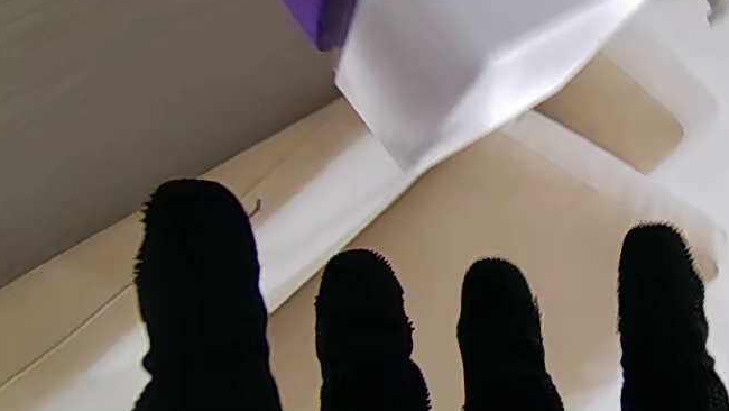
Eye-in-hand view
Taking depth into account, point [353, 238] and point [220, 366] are 0.364 m apart.
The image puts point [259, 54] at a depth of 0.374 m.
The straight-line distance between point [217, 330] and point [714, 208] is 0.468 m.
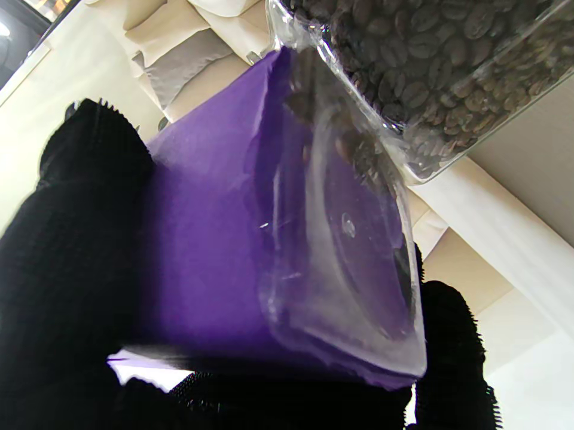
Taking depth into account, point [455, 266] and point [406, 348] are 0.352 m apart.
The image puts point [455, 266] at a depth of 0.390 m.
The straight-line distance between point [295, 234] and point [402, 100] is 0.089 m.
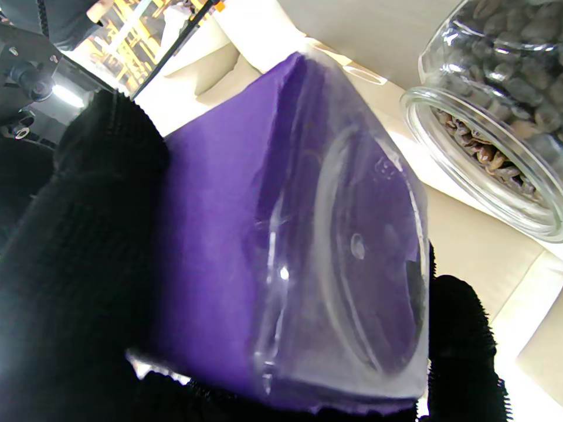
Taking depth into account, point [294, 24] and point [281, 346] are 0.954 m apart.
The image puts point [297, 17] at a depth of 0.800 m.
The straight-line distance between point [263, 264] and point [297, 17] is 0.886 m.
